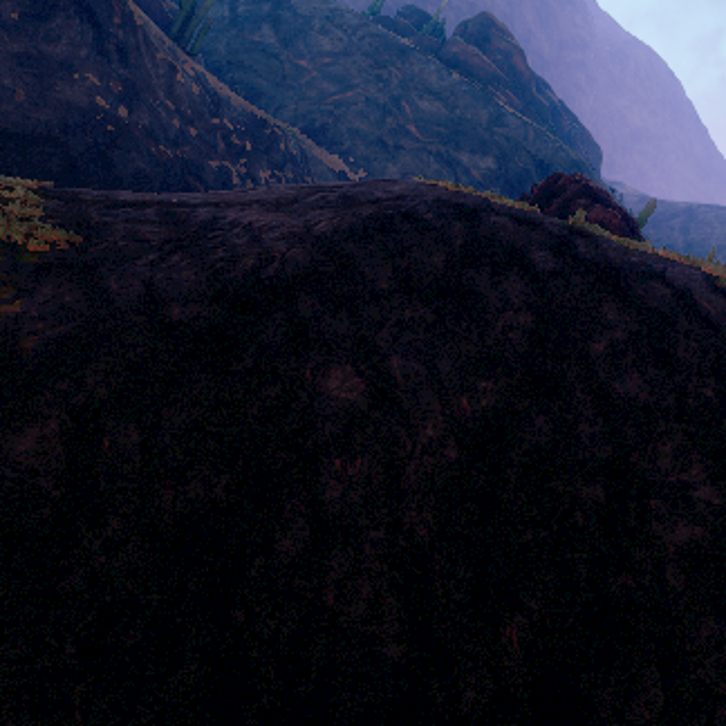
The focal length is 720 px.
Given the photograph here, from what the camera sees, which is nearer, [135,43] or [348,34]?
[135,43]

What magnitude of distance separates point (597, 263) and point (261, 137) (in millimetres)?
29376

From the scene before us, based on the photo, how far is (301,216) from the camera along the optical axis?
14685mm

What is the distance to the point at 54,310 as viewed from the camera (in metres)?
10.5

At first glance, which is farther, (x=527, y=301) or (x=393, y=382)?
(x=527, y=301)

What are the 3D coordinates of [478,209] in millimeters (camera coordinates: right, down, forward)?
(2345, -2840, 14385)

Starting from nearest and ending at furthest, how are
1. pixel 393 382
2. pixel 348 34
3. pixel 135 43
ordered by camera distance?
pixel 393 382 < pixel 135 43 < pixel 348 34

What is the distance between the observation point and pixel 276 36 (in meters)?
56.3

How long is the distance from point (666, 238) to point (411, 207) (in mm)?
60907

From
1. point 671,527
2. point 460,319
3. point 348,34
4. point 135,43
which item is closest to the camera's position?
point 671,527

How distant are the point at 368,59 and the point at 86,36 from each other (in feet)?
94.5

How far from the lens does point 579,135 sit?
66975mm

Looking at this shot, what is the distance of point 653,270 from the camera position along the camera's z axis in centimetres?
1181

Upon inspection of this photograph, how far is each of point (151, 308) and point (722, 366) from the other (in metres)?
8.10

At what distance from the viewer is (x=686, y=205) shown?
240 feet

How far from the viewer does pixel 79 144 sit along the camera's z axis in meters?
25.9

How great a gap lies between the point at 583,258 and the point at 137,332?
23.5ft

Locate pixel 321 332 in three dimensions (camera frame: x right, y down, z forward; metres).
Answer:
(-0.52, -0.35, 10.80)

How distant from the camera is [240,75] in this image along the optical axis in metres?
53.8

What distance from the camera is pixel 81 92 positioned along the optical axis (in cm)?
2735

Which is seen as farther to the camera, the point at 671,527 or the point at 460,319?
the point at 460,319

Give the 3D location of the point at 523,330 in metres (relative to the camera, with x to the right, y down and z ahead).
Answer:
(2.48, -0.43, 10.81)

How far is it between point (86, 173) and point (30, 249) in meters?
15.1
